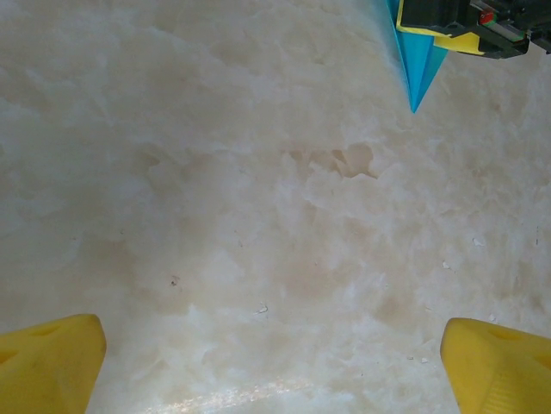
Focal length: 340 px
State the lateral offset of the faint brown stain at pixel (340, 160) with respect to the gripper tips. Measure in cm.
Right by 4.9 centimetres
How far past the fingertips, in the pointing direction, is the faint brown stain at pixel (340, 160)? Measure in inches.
6.7 inches
